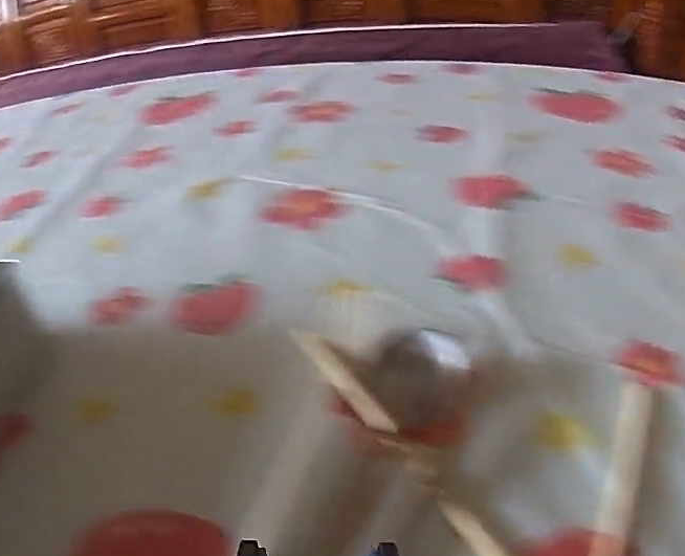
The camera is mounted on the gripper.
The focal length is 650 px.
Input: What's farther from the viewpoint: the spot at pixel x=439, y=259 or the spot at pixel x=419, y=176?
Output: the spot at pixel x=419, y=176
Input: From this vantage point, how far off is the spot at pixel x=84, y=334? No need to be exact. Say it as you would aloud.
Output: thirty-five centimetres
Input: Estimate depth: the spot at pixel x=523, y=324. No need to be exact. Say it as you would aloud.
Output: thirty-two centimetres
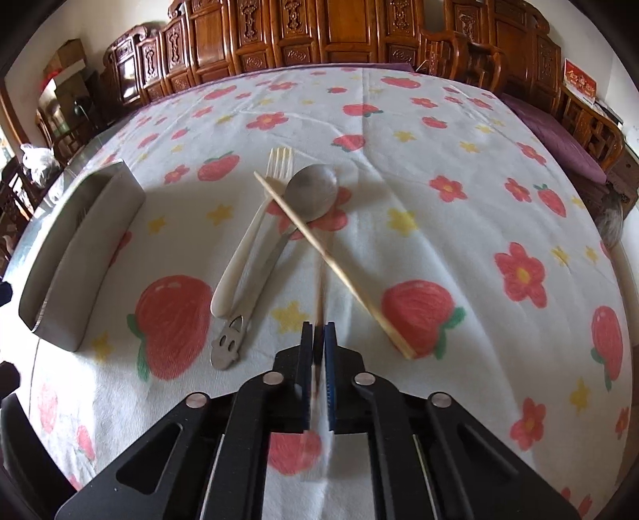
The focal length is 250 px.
Input: What's farther from the viewpoint: the spot at pixel x=316, y=259 or the spot at pixel x=337, y=463?
Output: the spot at pixel x=316, y=259
Input: From this vantage point, how far off is the spot at pixel x=370, y=172? No need to be exact. Say it as you would aloud.
Output: twenty centimetres
Input: Estimate depth: the spot at pixel x=126, y=364. No need to be exact. Say it as you would aloud.
Output: thirteen centimetres
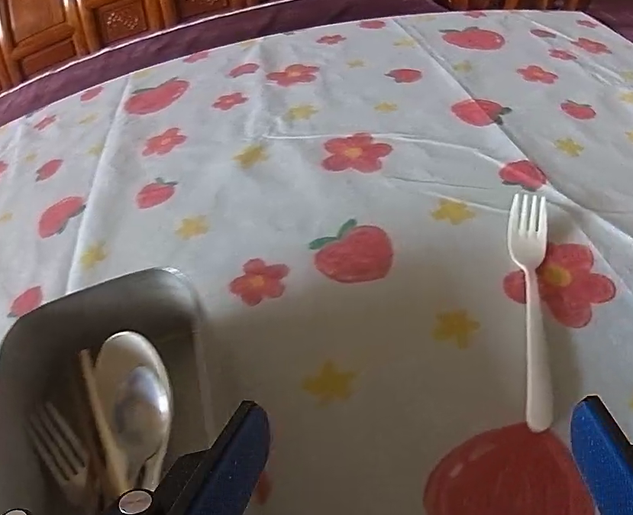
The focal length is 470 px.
Input: What's farther from the viewpoint: the spot at pixel x=223, y=255 or the spot at pixel x=75, y=167?
Output: the spot at pixel x=75, y=167
Input: From this vantage point, how far off is the spot at pixel x=489, y=260? No need to be exact. Say it as you would aloud.
Output: twenty-seven centimetres
Input: Estimate depth: the spot at pixel x=24, y=332. No need to be exact. Say it as you would aloud.
Output: twenty-two centimetres
